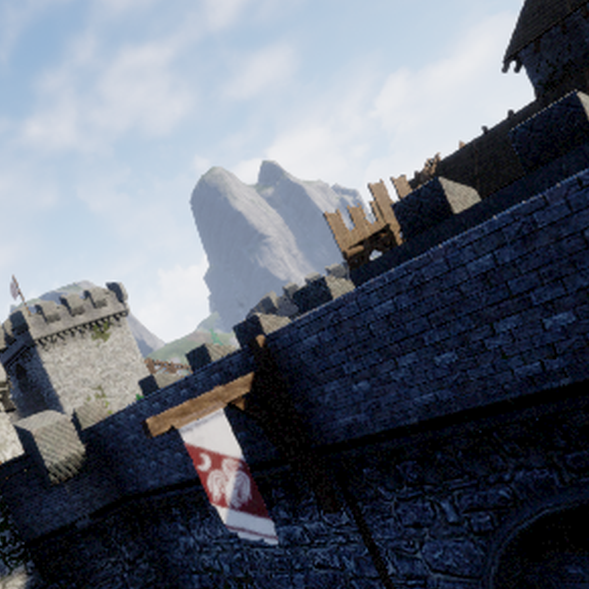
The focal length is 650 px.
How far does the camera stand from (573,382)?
31.9ft

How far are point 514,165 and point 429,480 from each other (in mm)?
27101

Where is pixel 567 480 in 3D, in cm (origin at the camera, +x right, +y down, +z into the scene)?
(423, 301, 1066)

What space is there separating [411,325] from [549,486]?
3381 millimetres

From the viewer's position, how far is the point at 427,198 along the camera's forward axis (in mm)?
15573

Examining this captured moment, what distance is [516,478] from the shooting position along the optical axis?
11.2 metres

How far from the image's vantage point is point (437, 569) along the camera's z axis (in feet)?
41.7

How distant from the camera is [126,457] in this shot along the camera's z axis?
1905cm

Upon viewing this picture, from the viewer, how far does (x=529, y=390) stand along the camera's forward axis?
10.2m

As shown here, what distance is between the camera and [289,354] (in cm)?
1339

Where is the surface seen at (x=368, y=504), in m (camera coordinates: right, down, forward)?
(1.54, 4.49, 13.55)

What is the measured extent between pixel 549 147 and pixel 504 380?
17.7 ft

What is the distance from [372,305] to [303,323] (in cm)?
170

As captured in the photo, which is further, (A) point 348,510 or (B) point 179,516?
(B) point 179,516

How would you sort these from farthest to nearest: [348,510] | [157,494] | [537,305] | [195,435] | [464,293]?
1. [157,494]
2. [348,510]
3. [195,435]
4. [464,293]
5. [537,305]

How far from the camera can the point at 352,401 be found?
12554mm

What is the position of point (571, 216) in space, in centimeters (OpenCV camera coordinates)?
(351, -90, 939)

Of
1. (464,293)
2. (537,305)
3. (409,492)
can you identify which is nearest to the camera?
(537,305)

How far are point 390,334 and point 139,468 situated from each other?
10.5m

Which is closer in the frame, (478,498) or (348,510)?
(478,498)

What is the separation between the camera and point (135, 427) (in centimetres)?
1824

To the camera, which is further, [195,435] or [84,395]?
[84,395]

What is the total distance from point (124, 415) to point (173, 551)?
4.93m
